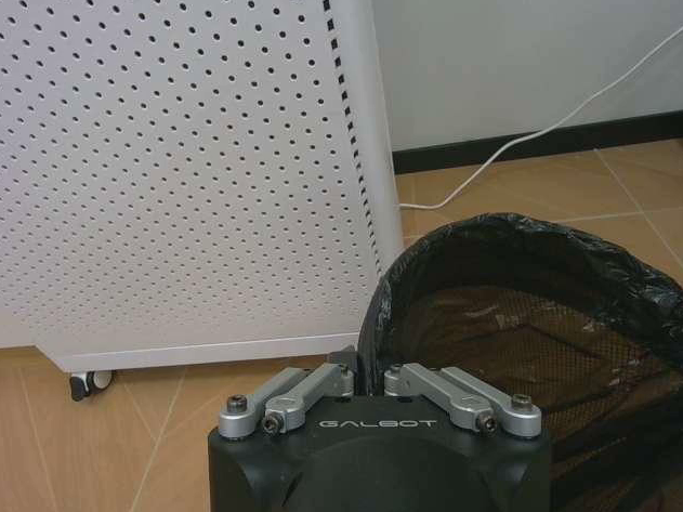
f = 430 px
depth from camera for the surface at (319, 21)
32 cm.
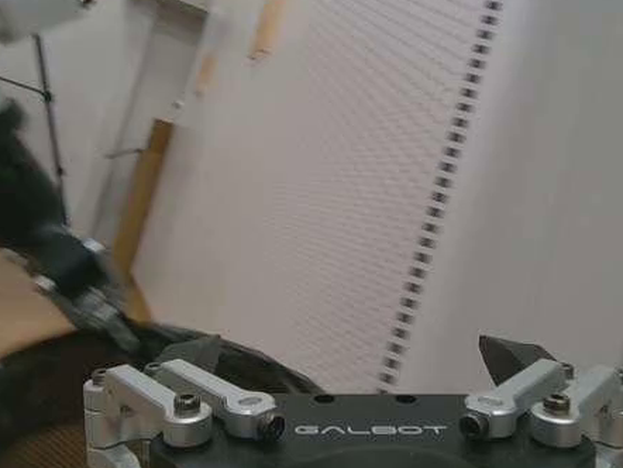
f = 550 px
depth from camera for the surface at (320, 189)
71 cm.
